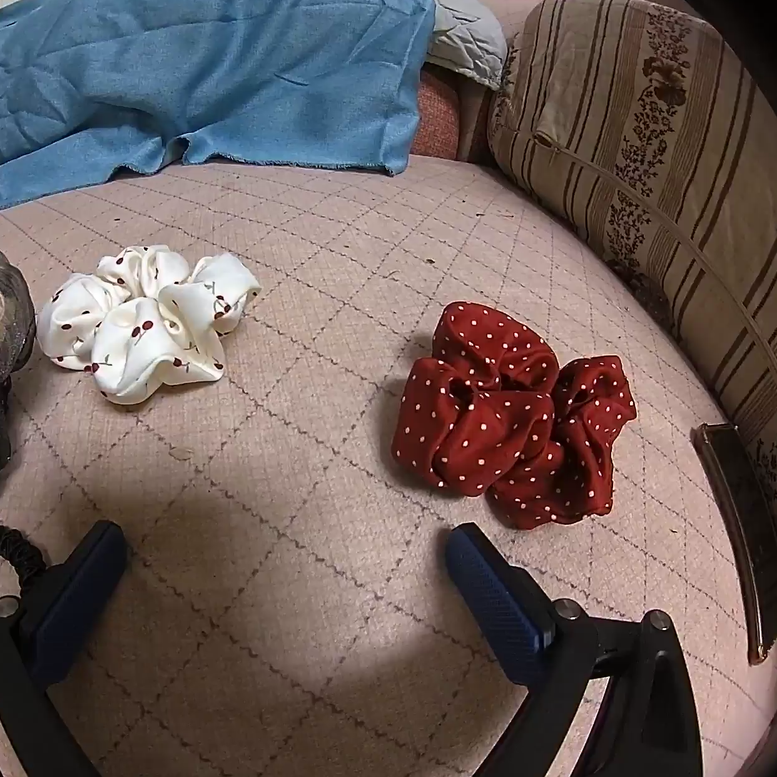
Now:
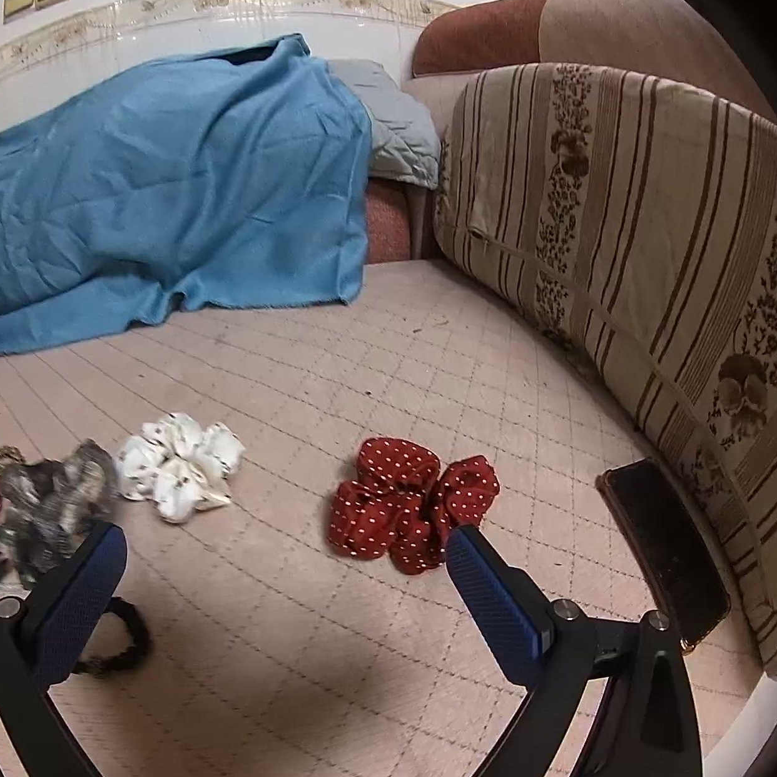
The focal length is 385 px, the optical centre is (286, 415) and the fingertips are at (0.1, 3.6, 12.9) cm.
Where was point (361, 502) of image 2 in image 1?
[460, 393]
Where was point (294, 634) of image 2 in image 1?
[325, 629]
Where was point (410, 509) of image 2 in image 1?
[547, 415]
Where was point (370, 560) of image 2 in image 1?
[459, 499]
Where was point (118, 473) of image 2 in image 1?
[41, 316]
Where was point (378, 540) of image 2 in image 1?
[490, 464]
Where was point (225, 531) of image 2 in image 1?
[209, 426]
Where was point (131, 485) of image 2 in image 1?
[64, 341]
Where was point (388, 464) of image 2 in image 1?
[489, 343]
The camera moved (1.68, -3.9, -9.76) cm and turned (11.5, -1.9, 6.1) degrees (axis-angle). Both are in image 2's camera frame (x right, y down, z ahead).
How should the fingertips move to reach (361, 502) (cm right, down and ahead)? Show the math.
Match in image 1: (460, 393)
Lens distortion: small
With the camera's turn undone = (460, 393) rotated by (-11.5, 1.9, -6.1) degrees = (477, 451)
Disparity in x = 477 - 361 = 116 px
Pixels from centre = 477 - 286 = 191 px
Depth = (focal length * move right - pixels from centre * move ahead) / disparity = (385 * 1.68 - 191 * (-9.76)) / 116 = (646.8 - (-1864.16)) / 116 = 2510.96 / 116 = 21.6 cm
Right of the camera: about 4.3 cm
Down from the camera: about 5.0 cm
Offset = (right, down, depth) - fingertips = (4.3, 5.0, 21.6) - (0.1, 3.6, 12.9) = (4.2, 1.4, 8.7) cm
Between the fingers? no
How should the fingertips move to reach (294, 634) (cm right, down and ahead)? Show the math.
Match in image 1: (325, 629)
Lens distortion: too large to triangulate
Depth by eye: about 17.7 cm
Right of the camera: about 0.4 cm
Down from the camera: about 11.4 cm
Offset = (right, down, depth) - fingertips = (0.4, 11.4, 17.7) - (0.1, 3.6, 12.9) = (0.3, 7.8, 4.8) cm
Between the fingers? no
